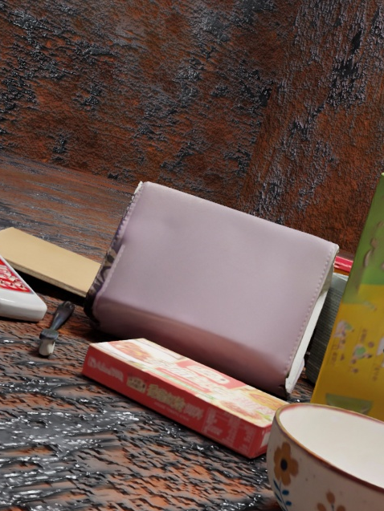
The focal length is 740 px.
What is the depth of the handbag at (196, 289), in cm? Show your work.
Edge pixels: (109, 246), (317, 321)
Physical size: about 20.2 cm
Size in the image = sqrt((317 - 109)^2 + (321 - 246)^2) = 221 px
Distance from the camera = focal length * physical size / size in the image = 740 * 20.2 / 221 = 67.6 cm
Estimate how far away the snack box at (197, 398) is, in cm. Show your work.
Edge pixels: (90, 343), (269, 432)
Physical size: about 14.8 cm
Size in the image = sqrt((269 - 90)^2 + (432 - 343)^2) = 200 px
Distance from the camera = focal length * physical size / size in the image = 740 * 14.8 / 200 = 54.8 cm
